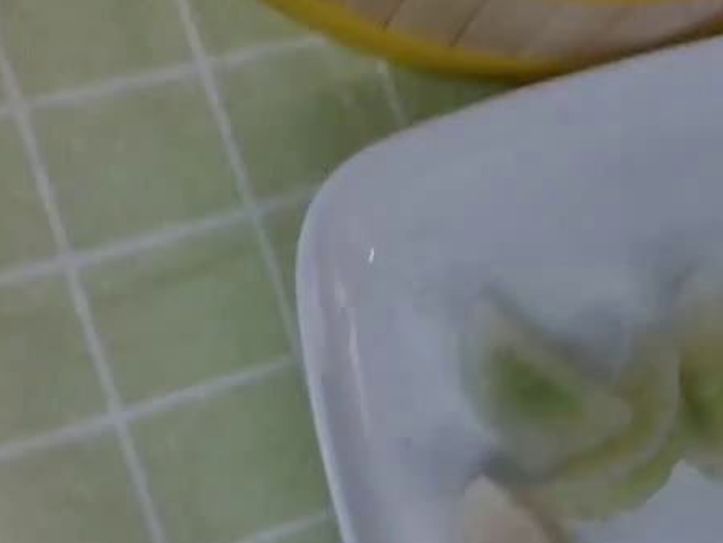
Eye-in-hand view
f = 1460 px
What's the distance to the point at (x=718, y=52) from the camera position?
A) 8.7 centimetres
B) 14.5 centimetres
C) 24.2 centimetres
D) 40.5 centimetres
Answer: D
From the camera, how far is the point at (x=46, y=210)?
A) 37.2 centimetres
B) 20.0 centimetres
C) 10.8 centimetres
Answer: A
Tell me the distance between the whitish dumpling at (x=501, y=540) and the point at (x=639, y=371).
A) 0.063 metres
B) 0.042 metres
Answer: A
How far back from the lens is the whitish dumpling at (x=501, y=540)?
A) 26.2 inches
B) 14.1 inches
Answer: B
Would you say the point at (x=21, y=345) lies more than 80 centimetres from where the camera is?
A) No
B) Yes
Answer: A
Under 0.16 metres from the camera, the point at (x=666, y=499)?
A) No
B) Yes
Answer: A
